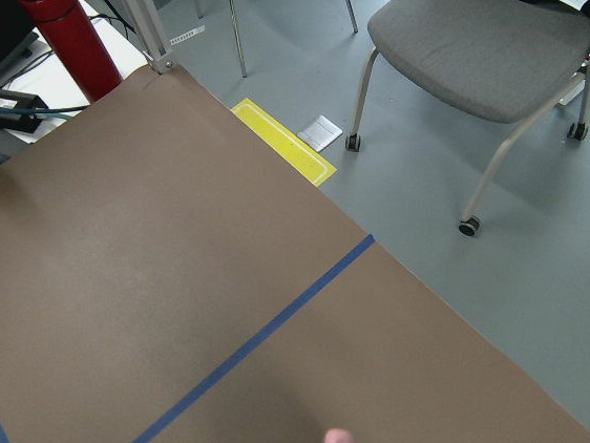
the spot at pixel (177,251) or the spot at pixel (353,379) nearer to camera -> spot at pixel (353,379)
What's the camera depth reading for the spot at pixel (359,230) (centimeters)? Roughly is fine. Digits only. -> 52
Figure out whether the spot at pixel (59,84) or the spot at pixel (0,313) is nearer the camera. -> spot at pixel (0,313)
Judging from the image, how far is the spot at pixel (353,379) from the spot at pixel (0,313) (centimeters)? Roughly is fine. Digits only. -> 38
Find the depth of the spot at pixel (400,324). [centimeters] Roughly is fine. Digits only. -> 46
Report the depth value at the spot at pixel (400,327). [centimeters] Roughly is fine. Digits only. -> 46
